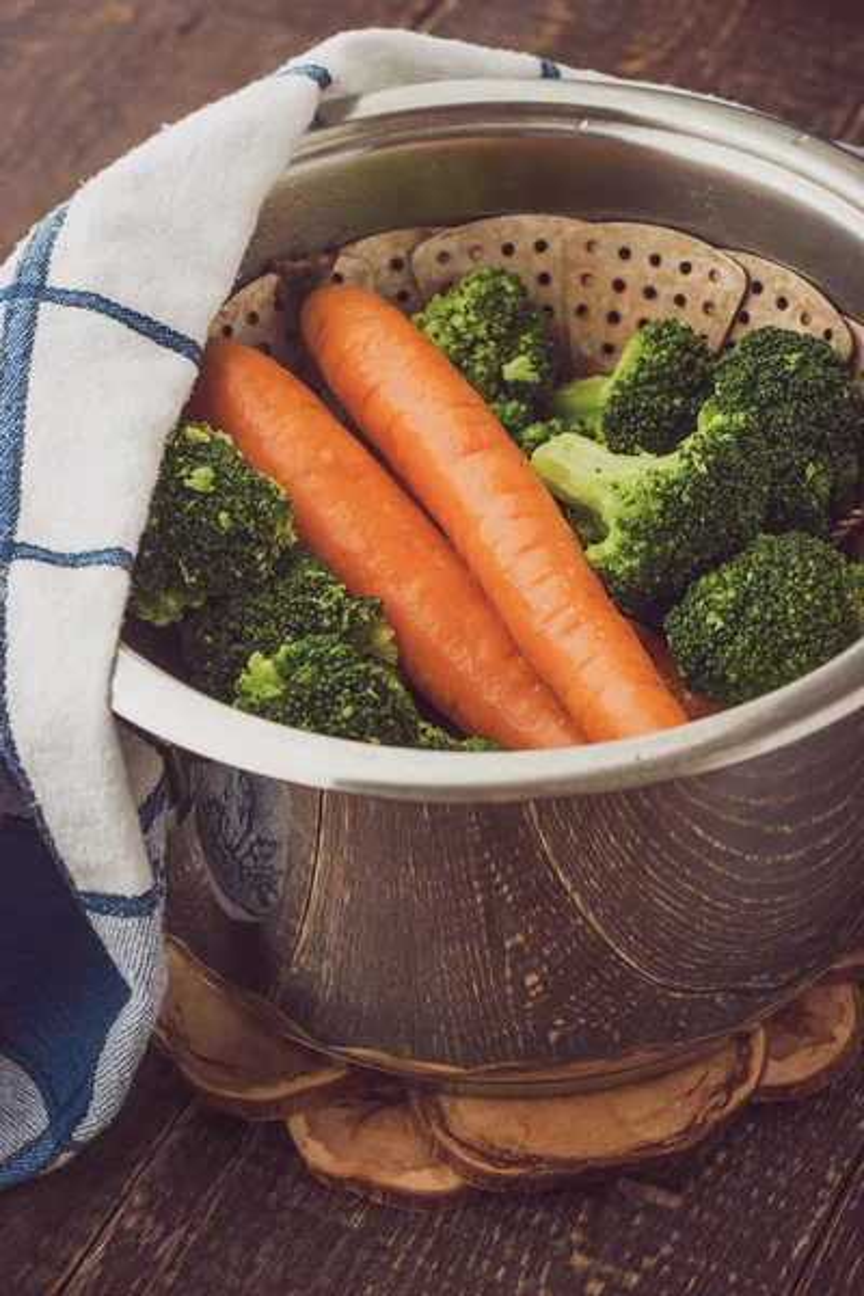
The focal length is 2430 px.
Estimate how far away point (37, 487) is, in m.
0.597
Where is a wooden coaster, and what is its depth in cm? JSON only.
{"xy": [590, 1122], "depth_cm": 64.2}
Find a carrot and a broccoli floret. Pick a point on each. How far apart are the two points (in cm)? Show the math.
Carrot: at (487, 508), depth ≈ 66.4 cm
Broccoli floret: at (662, 508), depth ≈ 63.4 cm
Gap across the image ≈ 4.5 cm
Depth gap = 66.4 - 63.4 = 3.0 cm
Straight-line distance = sqrt(gap across the image^2 + depth gap^2) = sqrt(4.5^2 + 3.0^2) = 5.4 cm
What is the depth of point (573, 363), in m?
0.736
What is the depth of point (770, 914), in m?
0.598
